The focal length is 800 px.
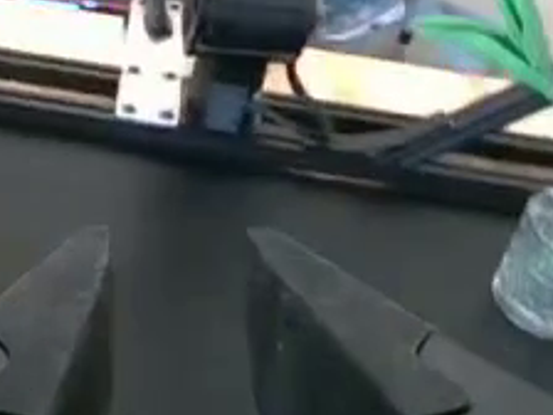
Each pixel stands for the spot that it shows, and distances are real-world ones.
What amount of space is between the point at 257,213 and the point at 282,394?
50.9cm

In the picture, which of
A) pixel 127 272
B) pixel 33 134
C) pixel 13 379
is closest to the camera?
pixel 13 379

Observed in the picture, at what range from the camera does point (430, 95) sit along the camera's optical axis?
2.501 ft

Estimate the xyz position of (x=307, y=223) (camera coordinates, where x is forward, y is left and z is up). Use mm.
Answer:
(607, -20, -11)

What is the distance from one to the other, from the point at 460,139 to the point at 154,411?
1.051 ft

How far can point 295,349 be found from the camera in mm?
88

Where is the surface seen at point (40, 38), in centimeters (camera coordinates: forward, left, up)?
(68.7, 21.1, 15.1)

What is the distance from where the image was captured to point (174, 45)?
0.696 metres

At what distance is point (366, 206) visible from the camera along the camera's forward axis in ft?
2.091

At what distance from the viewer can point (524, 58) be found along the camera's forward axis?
0.434 m

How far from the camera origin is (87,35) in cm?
70.4

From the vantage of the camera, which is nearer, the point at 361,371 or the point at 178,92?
the point at 361,371

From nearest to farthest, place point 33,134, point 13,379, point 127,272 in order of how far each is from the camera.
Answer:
point 13,379 < point 127,272 < point 33,134

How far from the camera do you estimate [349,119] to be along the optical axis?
684 mm

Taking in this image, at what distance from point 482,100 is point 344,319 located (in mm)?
575

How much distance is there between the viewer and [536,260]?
558 mm

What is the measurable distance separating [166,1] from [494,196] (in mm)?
332

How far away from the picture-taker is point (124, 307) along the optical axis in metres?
0.507

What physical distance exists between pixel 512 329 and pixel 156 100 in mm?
302

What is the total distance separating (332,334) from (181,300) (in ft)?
1.489

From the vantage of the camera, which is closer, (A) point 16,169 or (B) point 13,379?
(B) point 13,379

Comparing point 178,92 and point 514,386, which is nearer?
point 514,386

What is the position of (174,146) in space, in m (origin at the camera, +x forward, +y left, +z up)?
(0.622, 0.080, 0.047)
